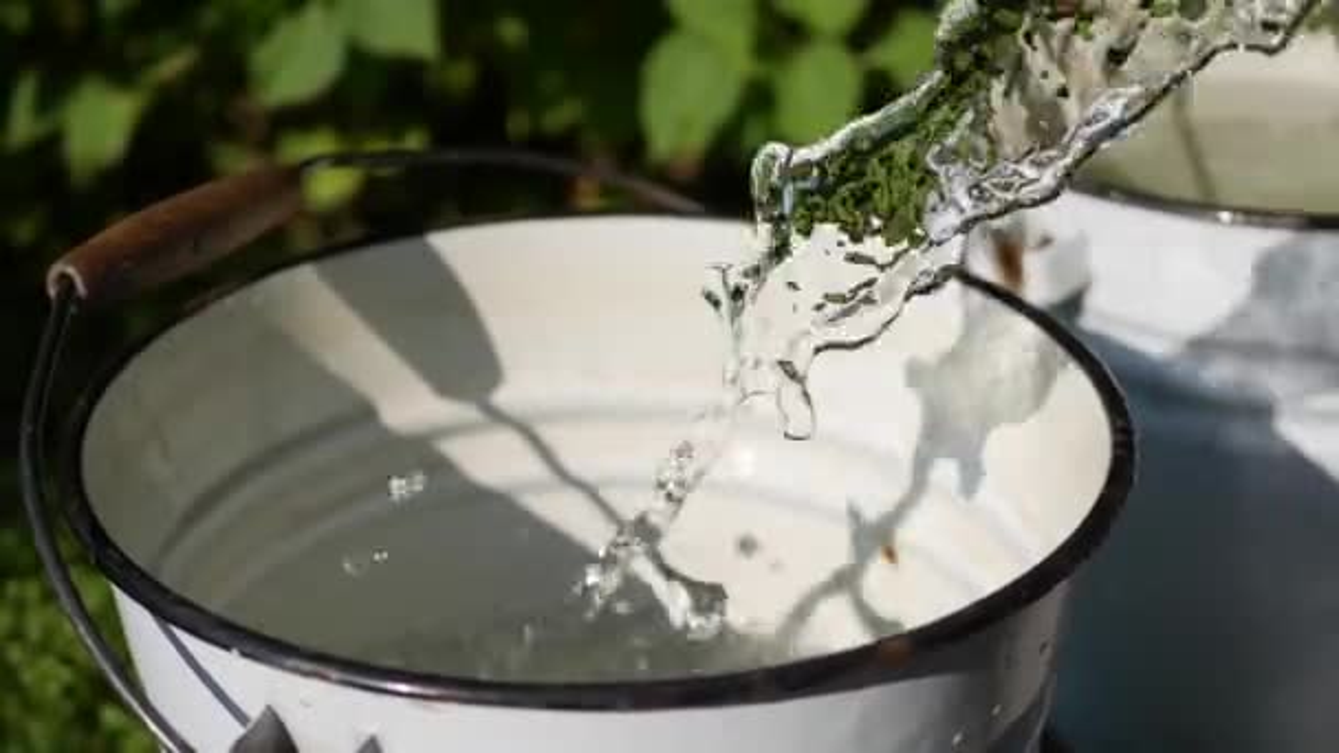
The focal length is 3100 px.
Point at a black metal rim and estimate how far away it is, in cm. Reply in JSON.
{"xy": [641, 690], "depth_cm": 73.6}
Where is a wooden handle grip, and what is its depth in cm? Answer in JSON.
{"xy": [179, 236], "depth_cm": 89.8}
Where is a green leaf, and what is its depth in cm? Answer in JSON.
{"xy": [686, 95], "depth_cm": 133.1}
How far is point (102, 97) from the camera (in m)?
1.485
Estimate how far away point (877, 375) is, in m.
0.967
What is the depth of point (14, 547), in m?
1.299
